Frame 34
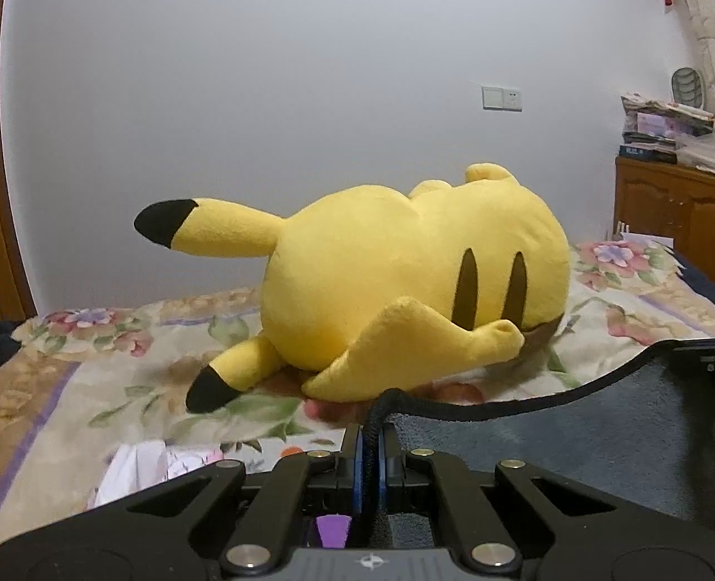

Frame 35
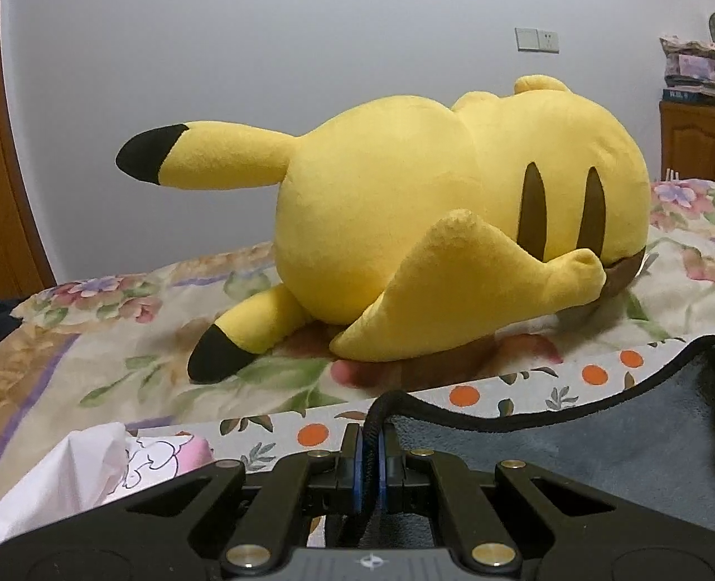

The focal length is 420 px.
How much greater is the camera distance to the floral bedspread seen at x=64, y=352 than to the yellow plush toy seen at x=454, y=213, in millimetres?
181 mm more distance.
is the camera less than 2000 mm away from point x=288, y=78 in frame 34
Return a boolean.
true
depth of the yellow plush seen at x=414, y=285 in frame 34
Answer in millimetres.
Around 428 mm.
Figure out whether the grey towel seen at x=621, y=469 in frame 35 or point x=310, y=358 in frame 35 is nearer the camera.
Going with the grey towel seen at x=621, y=469 in frame 35.
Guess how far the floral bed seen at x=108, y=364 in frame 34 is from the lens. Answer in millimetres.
About 536 mm from the camera.
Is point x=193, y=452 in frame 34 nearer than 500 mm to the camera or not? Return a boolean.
true
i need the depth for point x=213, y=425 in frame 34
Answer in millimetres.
Estimated at 417 mm.
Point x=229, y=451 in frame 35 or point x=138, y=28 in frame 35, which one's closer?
Point x=229, y=451 in frame 35 is closer.
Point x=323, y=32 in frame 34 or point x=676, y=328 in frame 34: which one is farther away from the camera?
Point x=323, y=32 in frame 34 is more distant.
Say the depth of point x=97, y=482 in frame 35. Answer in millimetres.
Estimated at 143 mm.
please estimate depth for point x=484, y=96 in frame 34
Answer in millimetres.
Around 1416 mm.
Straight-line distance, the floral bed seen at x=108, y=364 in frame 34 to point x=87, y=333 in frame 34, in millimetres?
About 121 mm.
